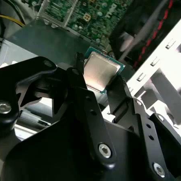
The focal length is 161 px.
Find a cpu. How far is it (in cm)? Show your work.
Location: (99, 73)
Edge pixels: (90, 86), (107, 56)
Apparent span = sqrt((107 - 90)^2 + (86 - 56)^2) = 34 px
Actual span: about 3.4 cm
Distance from the camera = focal length * actual span / apparent span = 161 * 3.4 / 34 = 16.1 cm
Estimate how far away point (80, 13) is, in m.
0.295
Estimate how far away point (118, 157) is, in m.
0.070
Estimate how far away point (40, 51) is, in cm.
19.0
